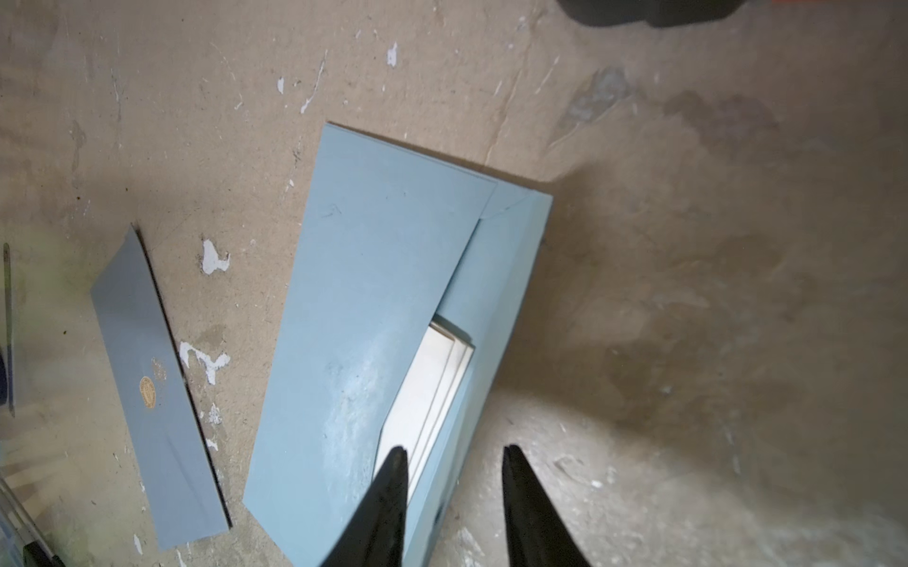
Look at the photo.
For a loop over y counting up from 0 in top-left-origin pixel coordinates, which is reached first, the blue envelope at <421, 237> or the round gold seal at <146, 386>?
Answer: the blue envelope
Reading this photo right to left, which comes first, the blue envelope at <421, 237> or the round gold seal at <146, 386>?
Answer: the blue envelope
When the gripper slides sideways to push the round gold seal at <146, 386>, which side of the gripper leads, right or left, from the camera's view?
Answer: left
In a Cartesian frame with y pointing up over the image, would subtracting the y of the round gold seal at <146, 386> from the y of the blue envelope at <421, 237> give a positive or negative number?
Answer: positive
